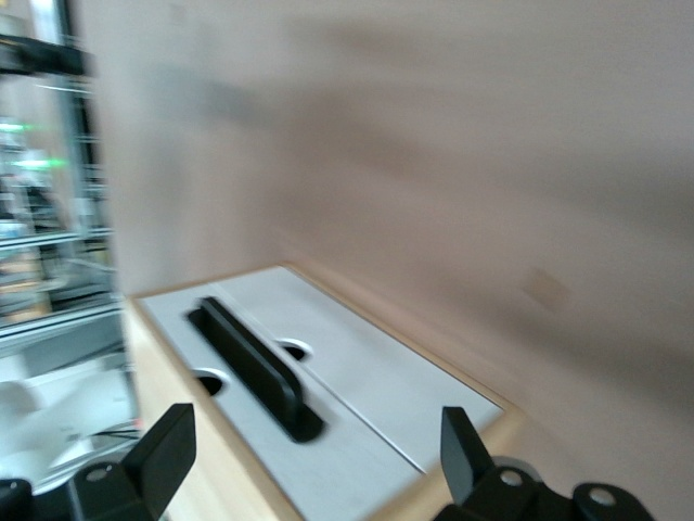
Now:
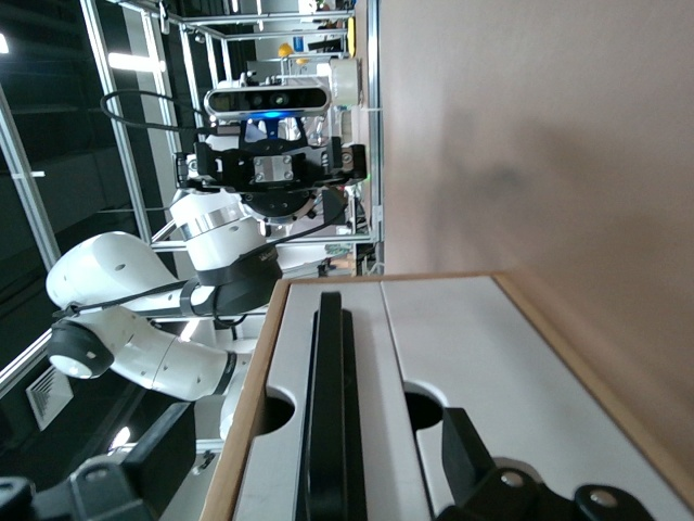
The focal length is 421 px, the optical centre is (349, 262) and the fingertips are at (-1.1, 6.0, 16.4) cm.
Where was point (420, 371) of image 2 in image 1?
[281, 332]
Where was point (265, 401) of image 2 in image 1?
[197, 379]
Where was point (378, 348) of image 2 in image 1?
[251, 326]
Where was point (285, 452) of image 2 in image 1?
[241, 397]
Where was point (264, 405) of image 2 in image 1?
[199, 381]
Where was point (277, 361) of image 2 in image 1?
[186, 353]
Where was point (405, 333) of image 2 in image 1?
[258, 313]
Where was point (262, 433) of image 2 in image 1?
[213, 395]
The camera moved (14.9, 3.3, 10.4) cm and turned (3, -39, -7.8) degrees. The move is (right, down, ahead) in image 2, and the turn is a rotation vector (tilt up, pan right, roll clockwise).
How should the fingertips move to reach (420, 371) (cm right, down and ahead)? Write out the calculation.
In image 1: (281, 332)
Lens distortion: small
Without the rotation = (281, 332) rotated by (-3, 39, 7.8) degrees = (577, 377)
Parallax in x = 577 - 420 = 157 px
Pixels from centre = 577 - 349 = 228 px
Depth = (focal length * move right - pixels from centre * move ahead) / parallax = (421 * 14.9 - 228 * 10.4) / 157 = (6272.9 - 2371.2) / 157 = 3901.7 / 157 = 24.9 cm
Right of the camera = (x - centre x) * depth / focal length = (420 - 349) * 24.9 / 421 = 4.2 cm
Down from the camera = (y - centre y) * depth / focal length = (371 - 262) * 24.9 / 421 = 6.4 cm
Offset = (right, down, depth) - fingertips = (4.2, 6.4, 24.9) - (-1.1, 6.0, 16.4) = (5.3, 0.4, 8.5) cm
Between the fingers? no
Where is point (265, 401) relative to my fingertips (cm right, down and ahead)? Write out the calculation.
In image 1: (197, 379)
Lens distortion: small
Without the rotation = (197, 379) rotated by (-3, 39, 7.8) degrees = (478, 400)
Parallax in x = 478 - 265 = 213 px
Pixels from centre = 478 - 349 = 129 px
Depth = (focal length * move right - pixels from centre * move ahead) / parallax = (421 * 14.9 - 129 * 10.4) / 213 = (6272.9 - 1341.6) / 213 = 4931.3 / 213 = 23.2 cm
Right of the camera = (x - centre x) * depth / focal length = (265 - 349) * 23.2 / 421 = -4.6 cm
Down from the camera = (y - centre y) * depth / focal length = (401 - 262) * 23.2 / 421 = 7.7 cm
Offset = (right, down, depth) - fingertips = (-4.6, 7.7, 23.2) - (-1.1, 6.0, 16.4) = (-3.5, 1.7, 6.8) cm
Between the fingers? no
